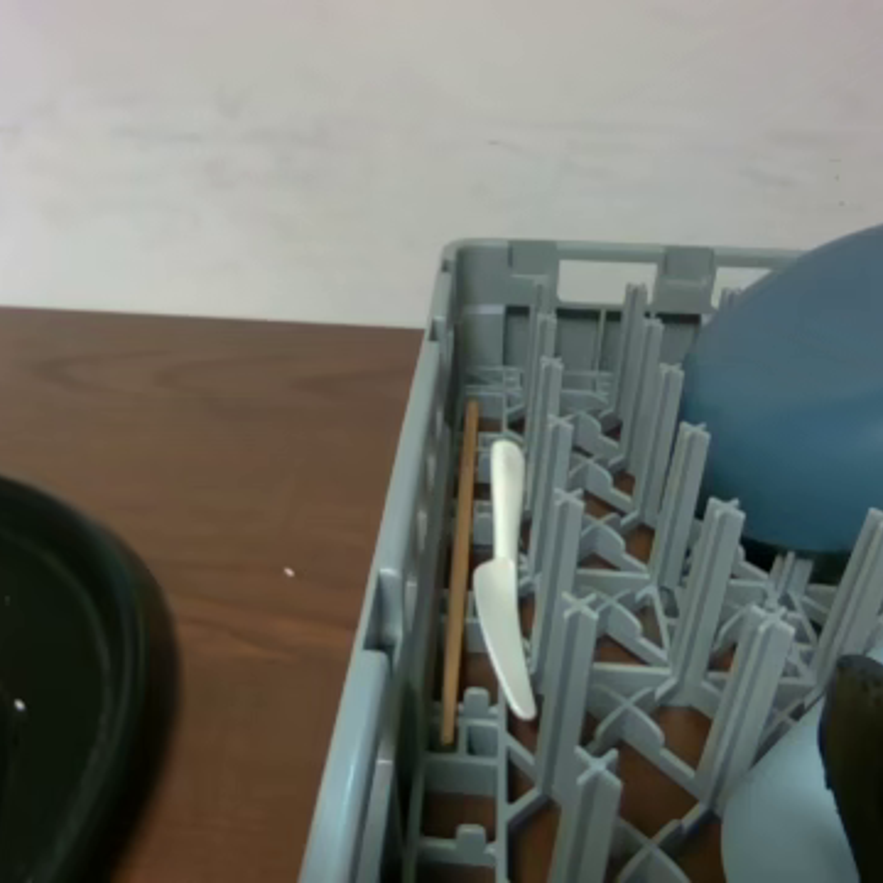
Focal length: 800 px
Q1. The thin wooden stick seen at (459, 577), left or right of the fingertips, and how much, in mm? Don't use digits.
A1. seventeen millimetres right

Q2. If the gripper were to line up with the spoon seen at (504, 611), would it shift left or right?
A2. right

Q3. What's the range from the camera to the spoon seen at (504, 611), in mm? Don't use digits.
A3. three hundred fourteen millimetres

